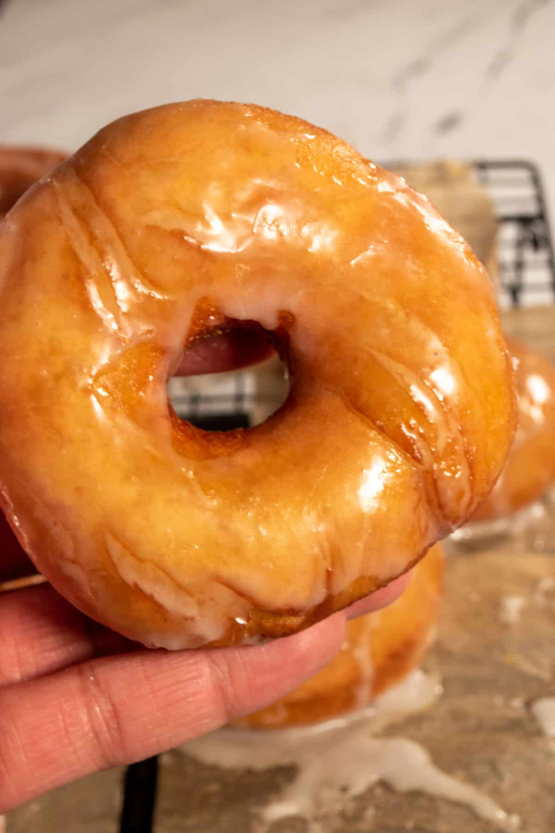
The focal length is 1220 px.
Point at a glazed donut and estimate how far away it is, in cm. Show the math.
Location: (367, 655)
Edge pixels: (252, 727), (443, 566)
Size in pixels = √((443 - 252)² + (727 - 566)²) = 250 px
Real size ≈ 6.3 cm
Distance = focal length × real size / size in pixels = 1220 × 6.3 / 250 = 30.7 cm
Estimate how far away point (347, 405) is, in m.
0.231
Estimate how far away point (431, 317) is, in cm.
23.1
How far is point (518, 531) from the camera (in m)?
0.359
